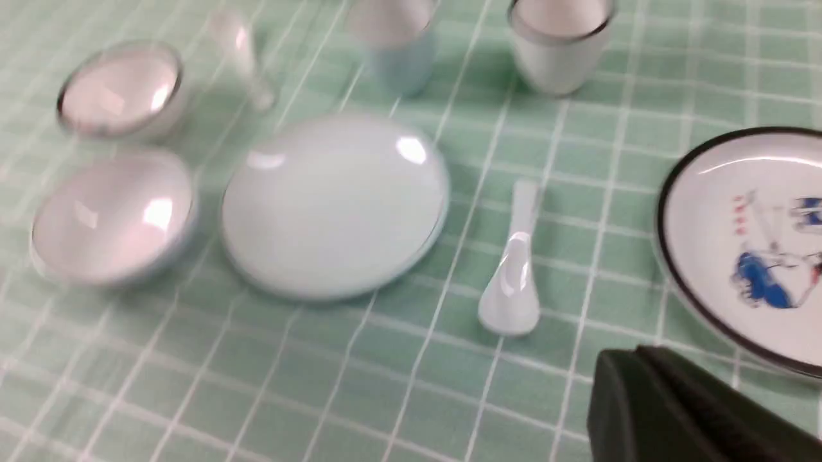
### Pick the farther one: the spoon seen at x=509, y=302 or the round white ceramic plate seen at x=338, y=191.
That's the round white ceramic plate.

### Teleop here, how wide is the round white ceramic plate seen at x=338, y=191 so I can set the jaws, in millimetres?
It measures about 179 millimetres.

